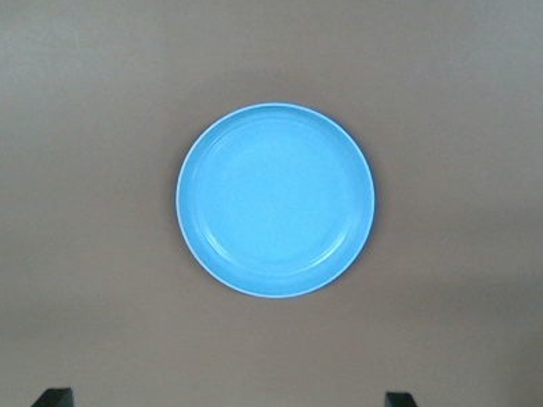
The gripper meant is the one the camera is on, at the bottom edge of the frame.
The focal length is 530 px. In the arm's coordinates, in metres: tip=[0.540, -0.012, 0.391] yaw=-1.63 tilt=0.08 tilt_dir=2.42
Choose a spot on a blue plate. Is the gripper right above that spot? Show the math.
Blue plate: pixel (275, 187)
Spot straight below the gripper: (271, 205)
Offset right in the image ≈ 0.004 m
Offset up in the image ≈ 0.019 m
Image right, in the arm's axes = (cos(yaw), sin(yaw)) = (cos(-1.63), sin(-1.63)) = (-0.059, -0.998)
Image up, in the arm's axes = (-sin(yaw), cos(yaw)) = (0.998, -0.059)
Move = offset right × image right + offset up × image up = 0.004 × (-0.059, -0.998) + 0.019 × (0.998, -0.059) = (0.019, -0.005) m
Goal = tip + move = (0.540, -0.012) + (0.019, -0.005) = (0.559, -0.017) m
Length of the move = √(0.019² + (-0.005)²) = 0.01965 m
Lined up (within 0.02 m)? 0.01965 < 0.02, so yes
